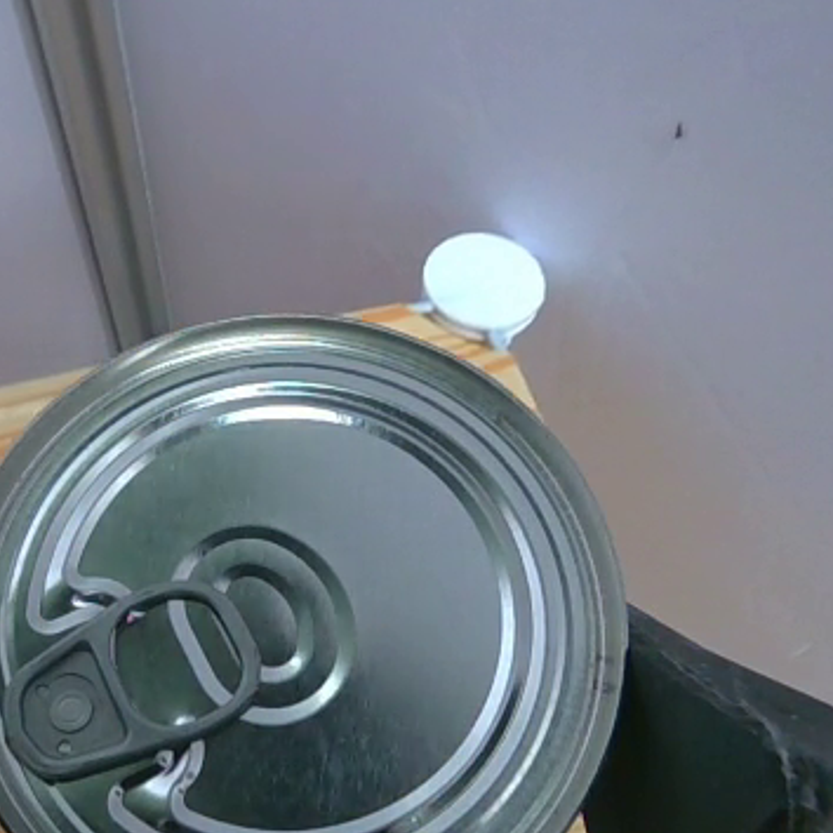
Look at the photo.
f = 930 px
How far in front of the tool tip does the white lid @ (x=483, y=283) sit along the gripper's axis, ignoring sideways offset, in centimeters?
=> About 13.6 centimeters
